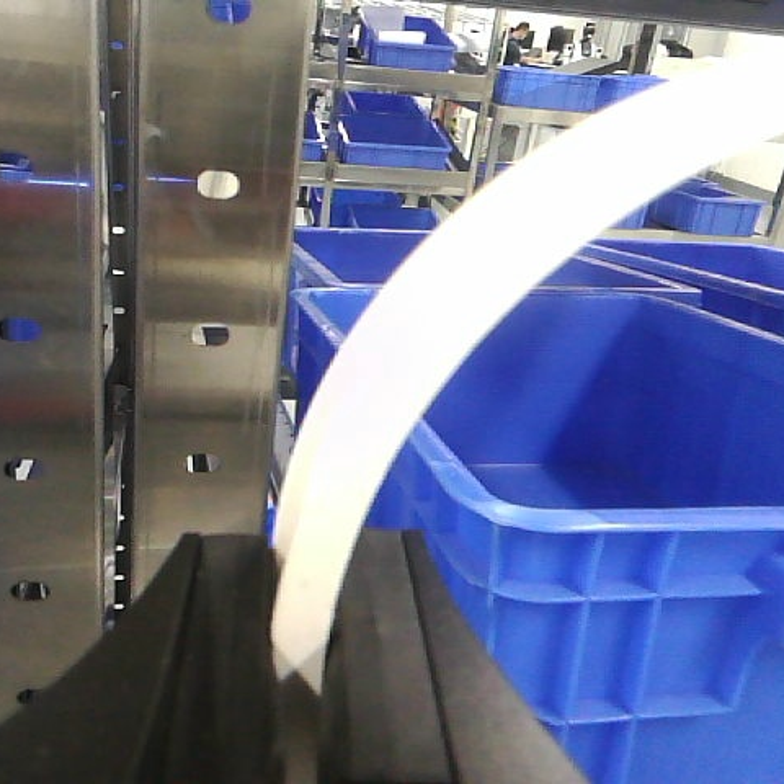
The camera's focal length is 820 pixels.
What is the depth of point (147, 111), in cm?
22.6
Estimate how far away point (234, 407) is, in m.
0.266
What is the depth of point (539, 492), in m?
0.660
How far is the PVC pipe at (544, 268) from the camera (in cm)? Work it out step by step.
True span: about 7.3 cm
Opposite edges: (280, 565), (730, 60)
Span in pixels = sqrt((730 - 280)^2 + (565 - 60)^2) = 676 px
Distance from the camera = focal length * true span / span in pixels = 820 * 7.3 / 676 = 8.9 cm
